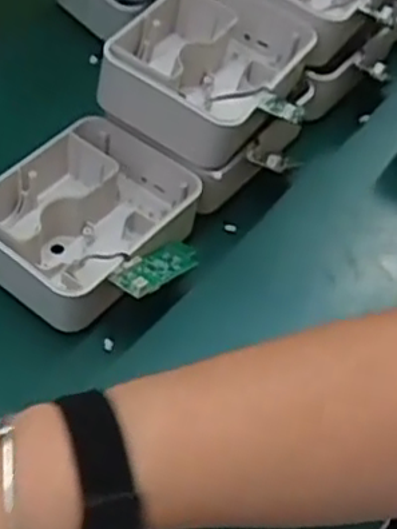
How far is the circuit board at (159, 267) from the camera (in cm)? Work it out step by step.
Edges: (118, 289), (194, 249)
Physical size: about 5.1 cm
Apparent size = sqrt((194 - 118)^2 + (289 - 249)^2) = 86 px
Focal length: about 780 px
Distance = focal length * physical size / apparent size = 780 * 5.1 / 86 = 46.3 cm
